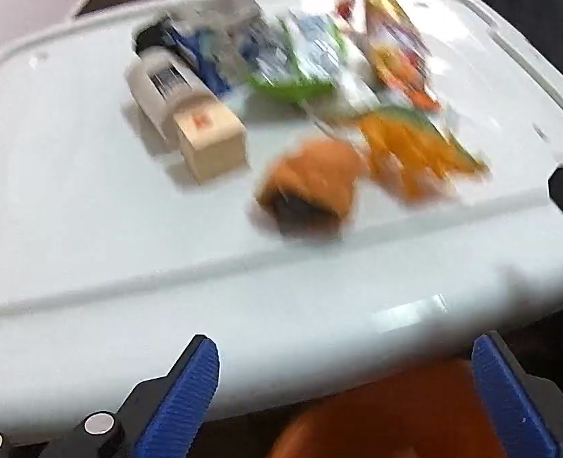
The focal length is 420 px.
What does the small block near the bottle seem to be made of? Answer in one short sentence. It seems to be made of wood.
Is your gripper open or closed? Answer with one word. Open
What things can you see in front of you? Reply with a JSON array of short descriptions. ["white table", "toy dinosaur", "block with a mark on its face", "bottle with a dark cap", "shiny snack-like packets", "crumpled orange and dark object", "rounded orange object below the table edge"]
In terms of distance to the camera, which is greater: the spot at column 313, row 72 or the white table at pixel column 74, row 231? spot at column 313, row 72
